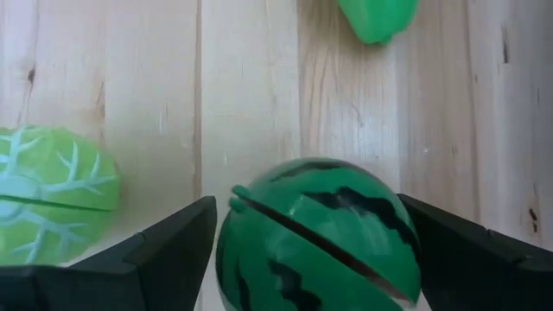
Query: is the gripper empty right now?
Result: no, it looks like it has a round object between its fingers.
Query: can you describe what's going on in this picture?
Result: a dark gripper is at the bottom of the view with a round, dark green striped object between its fingers. a pale green veined piece that looks like a toy cabbage sits at the left edge, and part of a bright green item shows at the top. everything is over a light wooden plank surface.
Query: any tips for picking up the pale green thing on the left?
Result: grip it gently around its rounded sides and lift it straight up so it doesn't roll away.
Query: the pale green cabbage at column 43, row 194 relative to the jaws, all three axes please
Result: left 79 mm; up 17 mm; back 23 mm
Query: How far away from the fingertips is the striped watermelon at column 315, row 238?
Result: 45 mm
